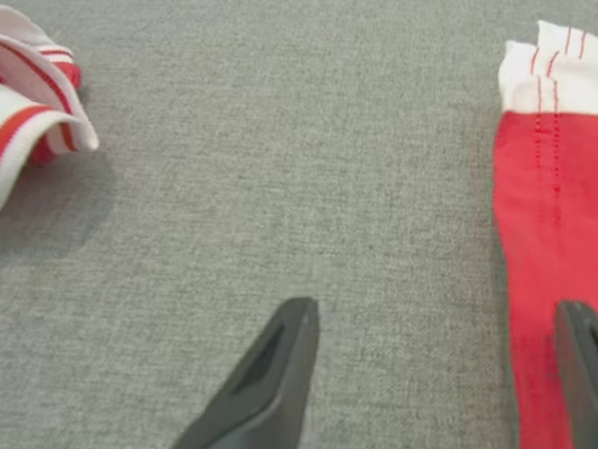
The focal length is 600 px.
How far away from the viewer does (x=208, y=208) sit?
18.0cm

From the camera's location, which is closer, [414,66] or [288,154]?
[288,154]

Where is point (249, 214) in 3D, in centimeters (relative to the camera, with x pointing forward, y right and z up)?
(17.6, -1.3, 0.3)

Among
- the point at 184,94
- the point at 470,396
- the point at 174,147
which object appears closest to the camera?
the point at 470,396

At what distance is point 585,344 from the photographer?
84 mm

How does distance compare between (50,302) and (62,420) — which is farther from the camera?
(50,302)

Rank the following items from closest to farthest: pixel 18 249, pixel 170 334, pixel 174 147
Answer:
pixel 170 334, pixel 18 249, pixel 174 147

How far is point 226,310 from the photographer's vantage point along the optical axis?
0.154m

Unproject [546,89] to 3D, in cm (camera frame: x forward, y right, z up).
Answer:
(16.8, 7.2, 4.0)

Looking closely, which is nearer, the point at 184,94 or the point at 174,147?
the point at 174,147

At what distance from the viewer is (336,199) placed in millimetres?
177

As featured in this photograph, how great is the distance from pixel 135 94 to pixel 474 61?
124 millimetres

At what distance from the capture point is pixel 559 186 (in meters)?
0.155

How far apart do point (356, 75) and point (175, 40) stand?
7.6 centimetres

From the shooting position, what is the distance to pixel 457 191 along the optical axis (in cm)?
17.5

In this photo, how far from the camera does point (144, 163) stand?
19.7 centimetres

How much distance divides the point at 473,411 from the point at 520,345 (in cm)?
1.9

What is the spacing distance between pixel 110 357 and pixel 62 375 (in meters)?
0.011

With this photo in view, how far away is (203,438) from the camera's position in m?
0.075

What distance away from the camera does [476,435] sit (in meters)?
0.122

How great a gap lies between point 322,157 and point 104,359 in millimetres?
86

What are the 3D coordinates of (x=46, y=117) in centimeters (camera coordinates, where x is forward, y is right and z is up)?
(16.0, -6.0, 2.5)
